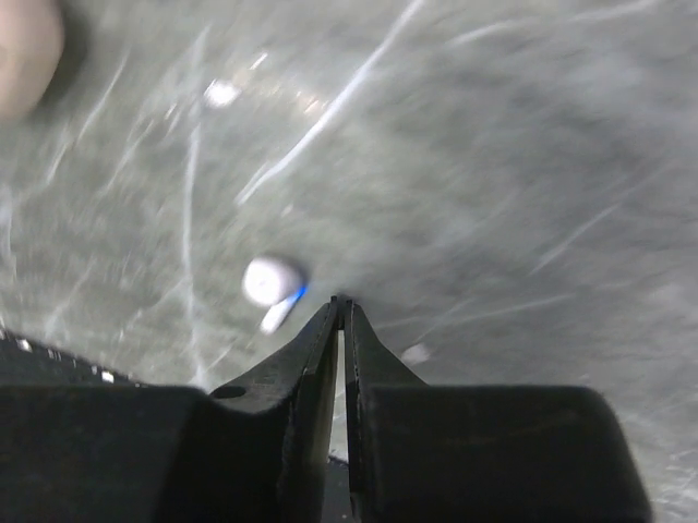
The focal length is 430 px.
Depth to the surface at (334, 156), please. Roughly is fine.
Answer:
124mm
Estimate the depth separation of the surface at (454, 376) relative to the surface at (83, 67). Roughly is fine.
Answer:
36mm
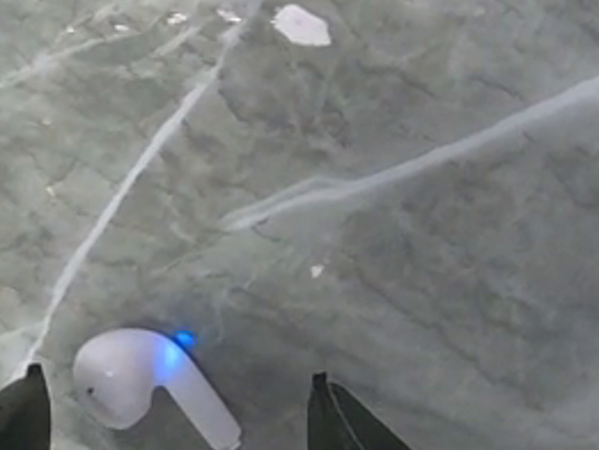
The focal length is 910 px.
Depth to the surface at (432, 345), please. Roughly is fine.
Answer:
149mm
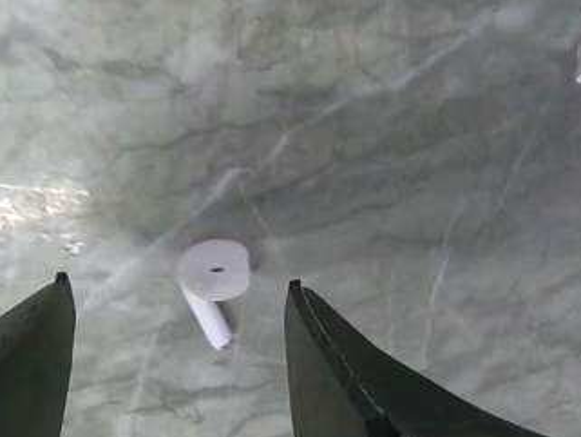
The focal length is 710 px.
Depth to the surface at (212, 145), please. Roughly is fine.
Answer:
172mm
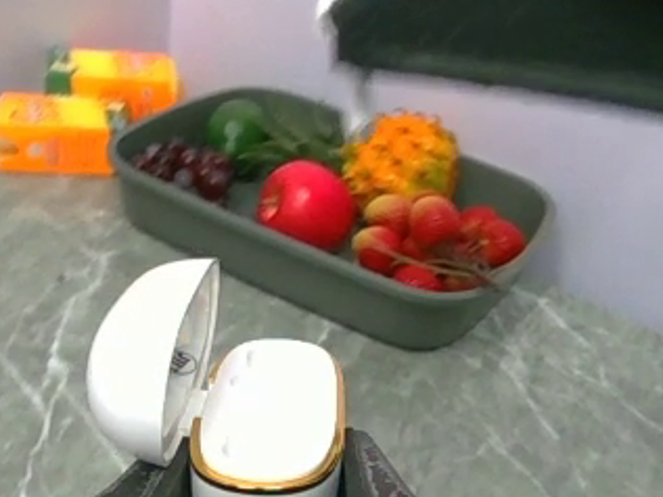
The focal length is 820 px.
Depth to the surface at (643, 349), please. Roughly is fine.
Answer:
668mm
